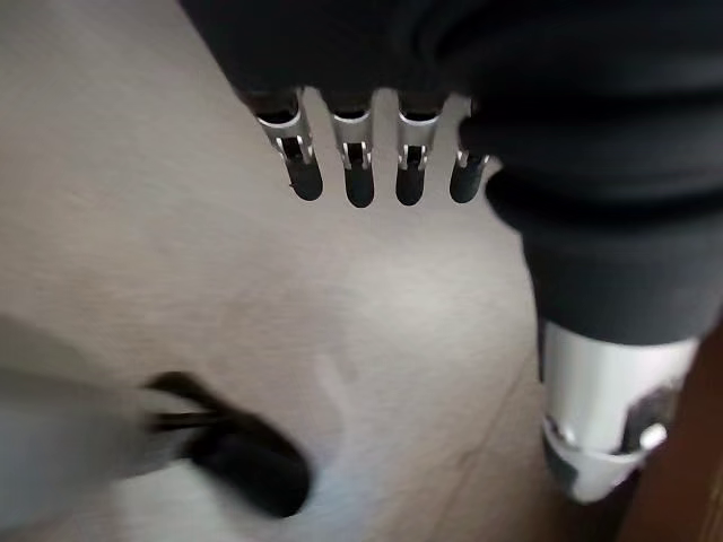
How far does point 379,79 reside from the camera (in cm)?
6.9

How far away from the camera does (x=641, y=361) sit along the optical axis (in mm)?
65

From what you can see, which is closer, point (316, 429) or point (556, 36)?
point (556, 36)

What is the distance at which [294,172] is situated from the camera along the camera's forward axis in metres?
0.15

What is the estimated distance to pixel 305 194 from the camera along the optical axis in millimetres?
168

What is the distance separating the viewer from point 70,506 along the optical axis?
0.411ft

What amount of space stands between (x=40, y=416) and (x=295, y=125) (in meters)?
0.12

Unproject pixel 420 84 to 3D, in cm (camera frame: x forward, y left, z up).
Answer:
(6.7, -1.0, 3.9)

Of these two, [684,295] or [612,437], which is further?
[612,437]

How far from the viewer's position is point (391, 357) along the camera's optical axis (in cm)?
53.6

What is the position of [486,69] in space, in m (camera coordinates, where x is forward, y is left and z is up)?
(0.052, -0.017, 0.032)

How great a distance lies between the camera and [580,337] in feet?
0.22

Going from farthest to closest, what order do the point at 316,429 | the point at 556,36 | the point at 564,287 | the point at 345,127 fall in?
the point at 316,429 > the point at 345,127 > the point at 564,287 > the point at 556,36

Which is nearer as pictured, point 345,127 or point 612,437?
point 612,437

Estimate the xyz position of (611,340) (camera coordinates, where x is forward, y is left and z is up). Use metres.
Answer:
(0.065, -0.044, -0.009)

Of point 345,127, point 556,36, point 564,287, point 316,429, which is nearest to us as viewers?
point 556,36

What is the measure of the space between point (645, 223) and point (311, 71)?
0.07 m

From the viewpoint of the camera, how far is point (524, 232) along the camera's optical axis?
2.52 inches

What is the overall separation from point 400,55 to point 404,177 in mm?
127

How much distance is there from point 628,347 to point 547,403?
3.0 cm

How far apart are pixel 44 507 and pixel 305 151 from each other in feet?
0.49

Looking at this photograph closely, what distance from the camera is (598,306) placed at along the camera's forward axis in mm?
62

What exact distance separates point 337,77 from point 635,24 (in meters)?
0.05
